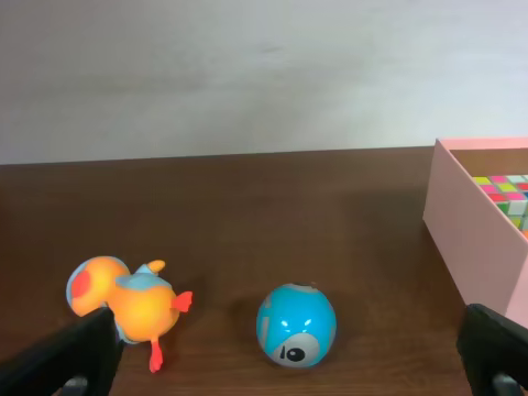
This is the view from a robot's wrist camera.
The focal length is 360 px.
How far the fingers are from the cube at (517, 191) in meters? -> ~0.353 m
From this vantage point, how far off is the orange toy at (139, 296) in meters? -> ~0.273 m
How far into the scene is the ball, counting from the camera in meters? -> ~0.244 m
Compared with the jaws, is the orange toy at (139, 296) on the left or the right? -> Left
aligned with the ball within 0.047 m? True or false? -> False
